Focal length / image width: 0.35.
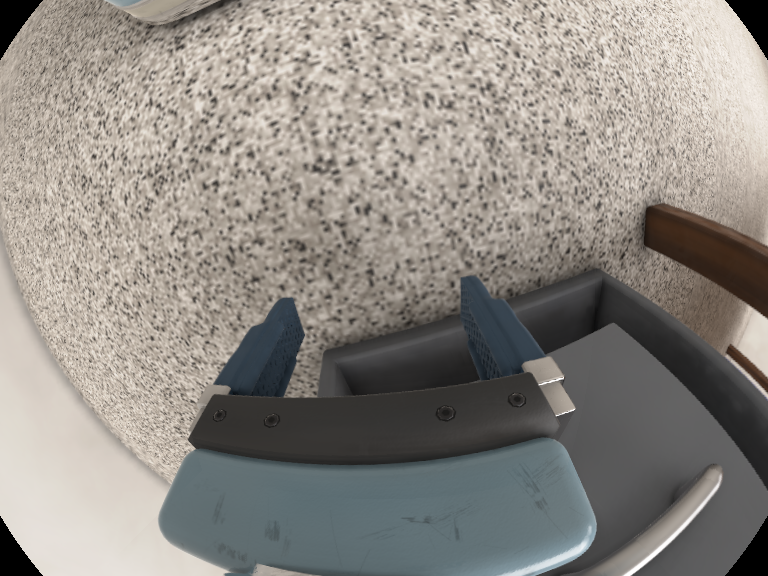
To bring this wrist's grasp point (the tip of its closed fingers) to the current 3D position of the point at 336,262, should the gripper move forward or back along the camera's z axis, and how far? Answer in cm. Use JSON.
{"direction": "forward", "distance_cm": 11.9}

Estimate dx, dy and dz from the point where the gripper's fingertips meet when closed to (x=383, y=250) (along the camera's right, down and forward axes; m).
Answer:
(0.003, -0.050, 0.118)

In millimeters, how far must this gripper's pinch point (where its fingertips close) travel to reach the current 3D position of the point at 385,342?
152

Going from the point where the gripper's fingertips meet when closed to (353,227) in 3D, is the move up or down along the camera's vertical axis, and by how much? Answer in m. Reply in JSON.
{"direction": "up", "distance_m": 0.071}

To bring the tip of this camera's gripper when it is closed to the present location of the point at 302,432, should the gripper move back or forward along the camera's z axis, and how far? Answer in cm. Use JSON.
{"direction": "back", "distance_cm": 9.8}

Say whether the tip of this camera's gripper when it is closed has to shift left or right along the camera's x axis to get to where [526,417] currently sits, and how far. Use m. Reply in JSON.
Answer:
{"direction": "right", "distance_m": 0.036}

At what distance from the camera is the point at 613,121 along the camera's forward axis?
0.708ft

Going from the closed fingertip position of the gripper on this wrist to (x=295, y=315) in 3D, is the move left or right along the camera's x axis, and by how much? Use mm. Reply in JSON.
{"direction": "left", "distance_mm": 48}

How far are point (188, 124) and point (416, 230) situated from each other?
271 mm

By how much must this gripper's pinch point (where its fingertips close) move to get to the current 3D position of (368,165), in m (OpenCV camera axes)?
(-0.011, -0.126, 0.081)

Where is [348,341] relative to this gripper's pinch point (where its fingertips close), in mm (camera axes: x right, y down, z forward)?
(-39, 52, 161)

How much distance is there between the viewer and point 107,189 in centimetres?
19.5

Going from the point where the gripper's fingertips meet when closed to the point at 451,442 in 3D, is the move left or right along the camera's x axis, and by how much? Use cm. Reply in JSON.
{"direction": "right", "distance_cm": 1.8}

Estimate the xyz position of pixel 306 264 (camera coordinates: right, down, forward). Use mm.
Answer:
(-80, -24, 270)

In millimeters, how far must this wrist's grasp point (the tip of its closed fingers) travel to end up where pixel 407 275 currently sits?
137

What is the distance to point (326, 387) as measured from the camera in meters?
0.25

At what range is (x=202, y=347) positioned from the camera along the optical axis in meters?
0.30

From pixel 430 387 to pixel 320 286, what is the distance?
183 millimetres

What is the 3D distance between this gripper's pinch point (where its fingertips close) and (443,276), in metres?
0.15

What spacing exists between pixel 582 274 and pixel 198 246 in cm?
48.2
